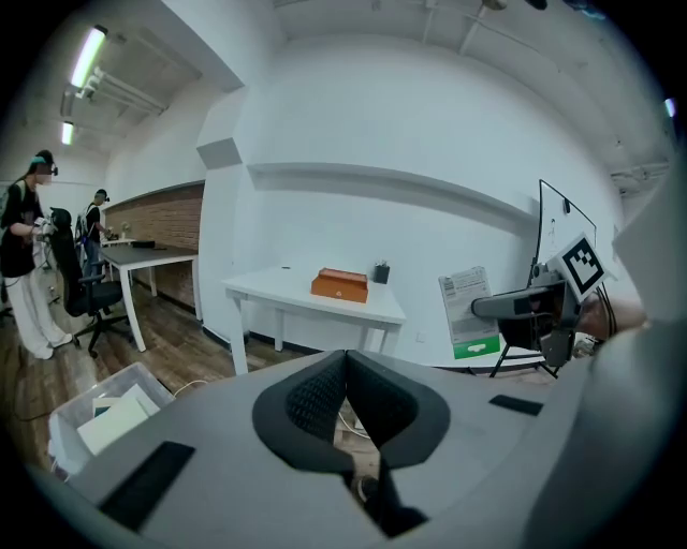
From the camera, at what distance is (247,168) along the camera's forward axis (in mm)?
1028

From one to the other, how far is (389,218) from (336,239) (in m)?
0.417

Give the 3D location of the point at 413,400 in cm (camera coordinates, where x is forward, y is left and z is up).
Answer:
(5.2, -2.7, -5.0)

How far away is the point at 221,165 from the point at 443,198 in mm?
1779

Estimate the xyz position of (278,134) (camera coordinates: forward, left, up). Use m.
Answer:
(0.936, 0.496, 1.039)

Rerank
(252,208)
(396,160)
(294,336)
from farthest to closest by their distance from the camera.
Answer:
1. (294,336)
2. (252,208)
3. (396,160)

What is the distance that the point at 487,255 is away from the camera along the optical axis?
1071mm

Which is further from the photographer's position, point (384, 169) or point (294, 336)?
point (294, 336)

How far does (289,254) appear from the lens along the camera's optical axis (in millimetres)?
1254

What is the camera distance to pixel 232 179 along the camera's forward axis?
100.4 centimetres

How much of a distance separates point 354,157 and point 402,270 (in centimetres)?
86.2

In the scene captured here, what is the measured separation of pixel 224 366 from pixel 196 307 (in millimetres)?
893

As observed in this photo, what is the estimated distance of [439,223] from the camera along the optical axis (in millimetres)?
1082

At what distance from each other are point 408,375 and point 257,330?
67.98 inches

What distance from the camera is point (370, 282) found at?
1.129 m

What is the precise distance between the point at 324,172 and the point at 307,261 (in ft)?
2.293

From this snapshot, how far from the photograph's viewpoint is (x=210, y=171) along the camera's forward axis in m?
1.015

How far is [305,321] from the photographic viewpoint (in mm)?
1353

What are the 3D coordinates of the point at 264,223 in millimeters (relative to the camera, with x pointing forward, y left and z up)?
(1233, 668, 418)

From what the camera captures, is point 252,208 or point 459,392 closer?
point 459,392

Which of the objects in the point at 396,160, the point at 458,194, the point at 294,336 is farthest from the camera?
the point at 294,336

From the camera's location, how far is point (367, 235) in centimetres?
116.0

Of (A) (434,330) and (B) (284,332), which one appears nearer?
(A) (434,330)
